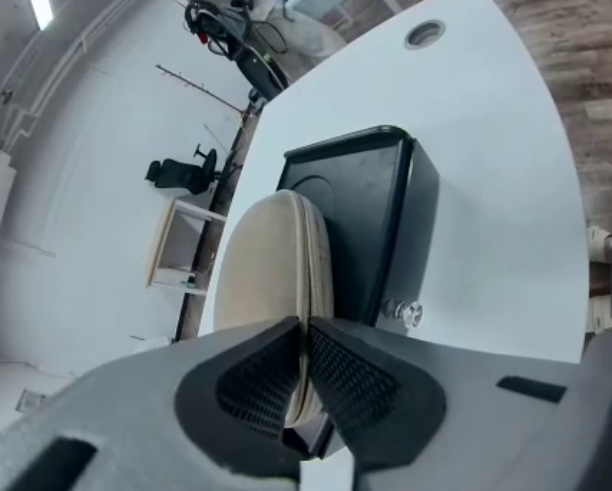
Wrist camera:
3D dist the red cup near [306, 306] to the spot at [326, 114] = not visible
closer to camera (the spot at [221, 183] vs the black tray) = the black tray
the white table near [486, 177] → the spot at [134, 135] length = 130.9 in
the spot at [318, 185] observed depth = 7.1 in
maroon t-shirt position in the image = maroon t-shirt not visible
